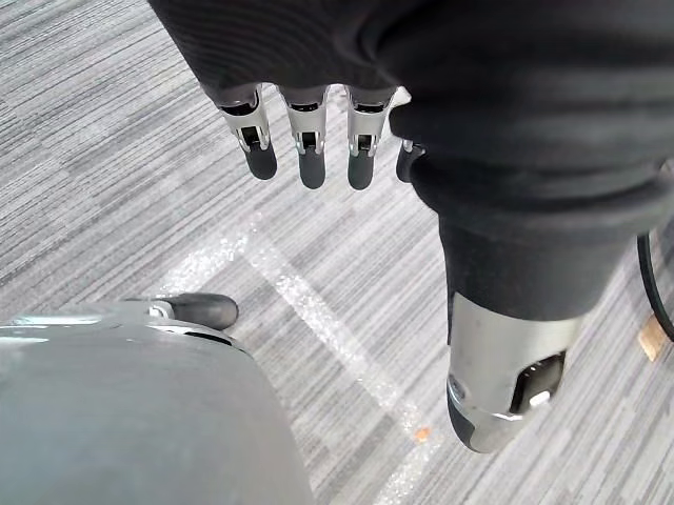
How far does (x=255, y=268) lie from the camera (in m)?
0.577

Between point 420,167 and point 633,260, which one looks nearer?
point 420,167

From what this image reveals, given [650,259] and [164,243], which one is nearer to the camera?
[164,243]

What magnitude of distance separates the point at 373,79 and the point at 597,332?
975 millimetres

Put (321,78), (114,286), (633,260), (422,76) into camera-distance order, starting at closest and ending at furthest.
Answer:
1. (422,76)
2. (321,78)
3. (114,286)
4. (633,260)

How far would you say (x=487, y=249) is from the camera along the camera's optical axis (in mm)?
69

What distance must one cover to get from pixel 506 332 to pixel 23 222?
2.329ft

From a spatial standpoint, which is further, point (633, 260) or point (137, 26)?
point (633, 260)

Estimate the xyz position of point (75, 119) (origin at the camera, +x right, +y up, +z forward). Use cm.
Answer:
(-47.0, 24.7, 55.0)

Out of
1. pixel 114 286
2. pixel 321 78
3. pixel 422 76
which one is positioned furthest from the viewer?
pixel 114 286

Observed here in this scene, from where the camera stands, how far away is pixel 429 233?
691 millimetres

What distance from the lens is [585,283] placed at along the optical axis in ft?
0.227

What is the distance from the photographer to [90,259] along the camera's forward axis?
0.525 m

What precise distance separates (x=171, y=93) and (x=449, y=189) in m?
0.687

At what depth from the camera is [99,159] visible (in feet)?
1.795

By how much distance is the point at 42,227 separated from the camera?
517mm

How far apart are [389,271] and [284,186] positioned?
0.265m

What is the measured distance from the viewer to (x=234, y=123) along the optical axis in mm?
148

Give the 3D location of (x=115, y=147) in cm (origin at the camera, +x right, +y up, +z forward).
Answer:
(-40.1, 19.8, 55.4)

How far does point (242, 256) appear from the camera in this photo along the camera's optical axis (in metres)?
0.578

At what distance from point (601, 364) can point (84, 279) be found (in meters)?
1.134

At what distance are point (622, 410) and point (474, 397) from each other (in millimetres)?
1042

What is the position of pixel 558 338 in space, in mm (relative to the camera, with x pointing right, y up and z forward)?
(55, -20, 82)
